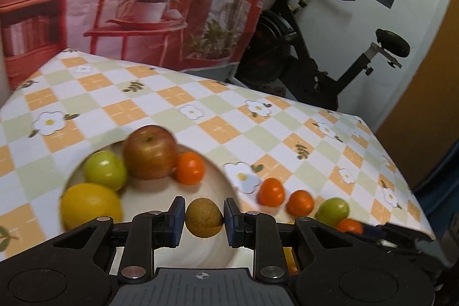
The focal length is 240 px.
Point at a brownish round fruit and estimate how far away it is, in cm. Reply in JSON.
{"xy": [204, 218], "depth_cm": 14.8}
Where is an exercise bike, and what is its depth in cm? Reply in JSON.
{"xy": [303, 75], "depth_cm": 125.4}
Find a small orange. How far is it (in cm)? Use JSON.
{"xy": [188, 168], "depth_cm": 27.6}
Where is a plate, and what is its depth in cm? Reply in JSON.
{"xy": [226, 185], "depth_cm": 28.3}
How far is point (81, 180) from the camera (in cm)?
23.5
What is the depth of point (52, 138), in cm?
28.6
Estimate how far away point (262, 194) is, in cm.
29.4
